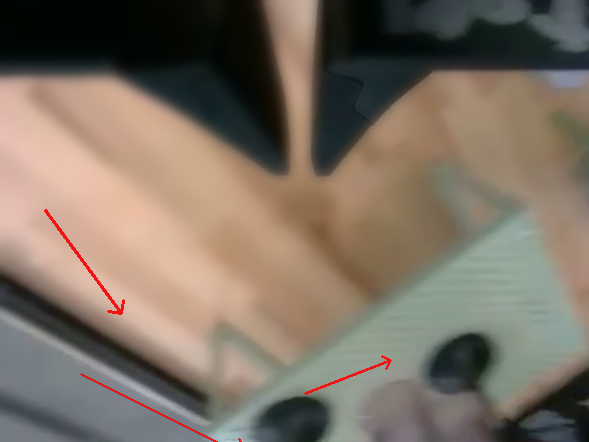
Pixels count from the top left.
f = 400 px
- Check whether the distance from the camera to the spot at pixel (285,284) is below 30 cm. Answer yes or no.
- no
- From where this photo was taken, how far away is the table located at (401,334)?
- 32.2 cm
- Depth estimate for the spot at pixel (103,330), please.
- 43.6 cm
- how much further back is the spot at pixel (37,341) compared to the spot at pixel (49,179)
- 105.4 cm
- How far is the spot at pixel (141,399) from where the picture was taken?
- 161.1 cm
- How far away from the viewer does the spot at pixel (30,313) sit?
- 39.7 cm
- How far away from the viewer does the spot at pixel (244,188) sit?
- 38.9 cm
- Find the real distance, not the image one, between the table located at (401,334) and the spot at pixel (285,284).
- 16.0 cm
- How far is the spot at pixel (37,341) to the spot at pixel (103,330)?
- 120.6 cm
